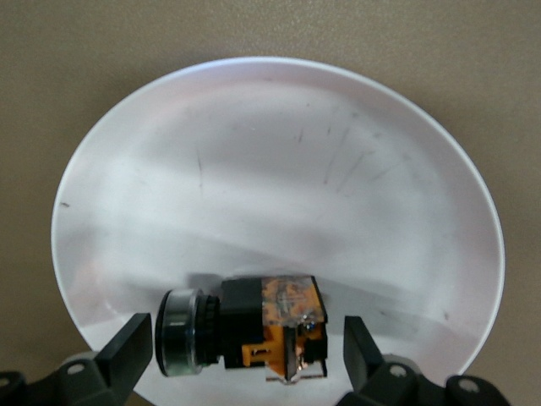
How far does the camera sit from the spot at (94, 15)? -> 4.7 in
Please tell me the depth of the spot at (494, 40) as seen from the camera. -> 4.4 in
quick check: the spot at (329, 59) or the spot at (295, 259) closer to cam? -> The spot at (329, 59)
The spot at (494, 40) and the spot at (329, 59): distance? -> 2.2 in
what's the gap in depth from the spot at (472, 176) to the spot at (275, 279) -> 1.6 in
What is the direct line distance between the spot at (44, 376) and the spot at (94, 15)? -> 8.1 in
